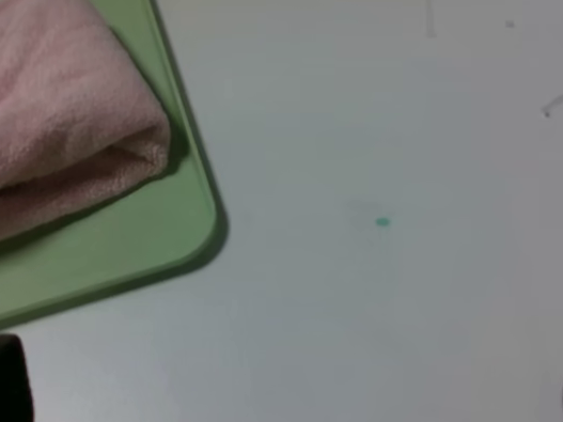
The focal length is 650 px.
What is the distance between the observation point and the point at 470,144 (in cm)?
43.5

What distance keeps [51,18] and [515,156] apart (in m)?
0.323

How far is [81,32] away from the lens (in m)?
0.434

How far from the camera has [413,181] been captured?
1.383ft

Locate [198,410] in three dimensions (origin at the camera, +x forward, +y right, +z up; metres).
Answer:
(0.348, -0.044, -0.107)

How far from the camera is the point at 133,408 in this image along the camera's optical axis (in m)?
0.350

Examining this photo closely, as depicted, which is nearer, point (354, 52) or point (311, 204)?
point (311, 204)

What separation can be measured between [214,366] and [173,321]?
1.47 inches

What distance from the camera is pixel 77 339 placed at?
372 millimetres

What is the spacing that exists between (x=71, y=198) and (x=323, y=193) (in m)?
0.160

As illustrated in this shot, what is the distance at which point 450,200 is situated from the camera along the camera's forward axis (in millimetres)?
413

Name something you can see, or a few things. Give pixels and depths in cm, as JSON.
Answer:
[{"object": "towel", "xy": [31, 104], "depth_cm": 39.2}]

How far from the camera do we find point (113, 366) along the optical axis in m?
0.362

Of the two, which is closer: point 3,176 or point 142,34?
point 3,176

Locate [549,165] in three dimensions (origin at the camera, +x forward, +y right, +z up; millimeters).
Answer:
(424, 172, 29)

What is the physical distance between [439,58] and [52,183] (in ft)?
0.932

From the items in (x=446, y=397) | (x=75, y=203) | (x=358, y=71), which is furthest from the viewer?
(x=358, y=71)

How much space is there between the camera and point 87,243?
40.3cm
